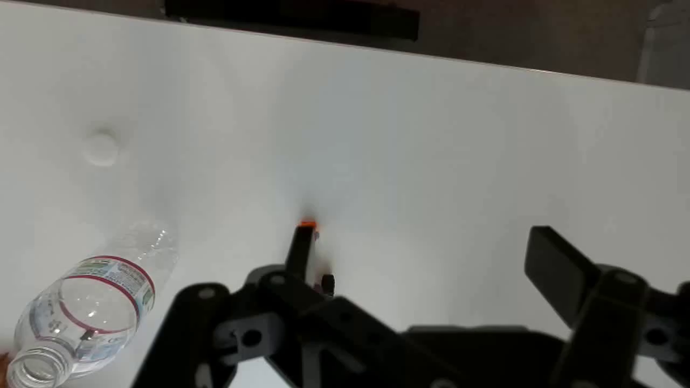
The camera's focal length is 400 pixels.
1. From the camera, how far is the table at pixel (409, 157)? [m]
The estimated depth of the table from the camera is 0.418 metres.
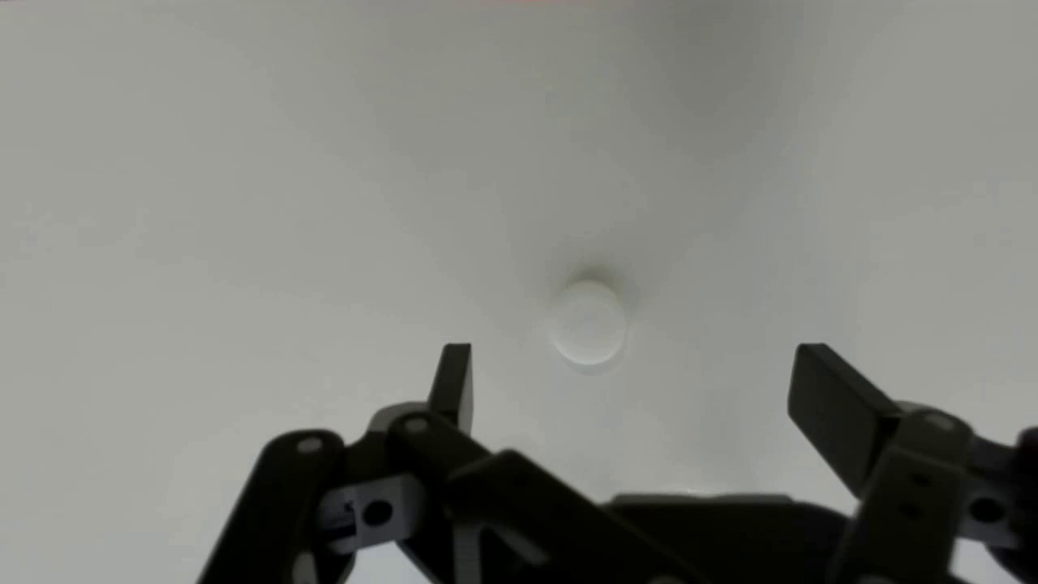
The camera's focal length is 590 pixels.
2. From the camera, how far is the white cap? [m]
The estimated depth of the white cap from the camera is 0.213 metres.
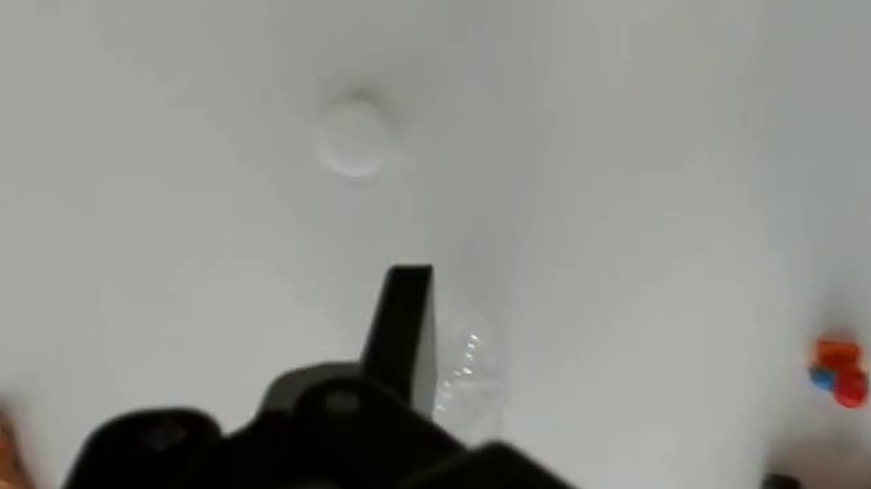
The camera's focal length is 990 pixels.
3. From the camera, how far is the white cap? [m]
The estimated depth of the white cap from the camera is 0.393 metres.
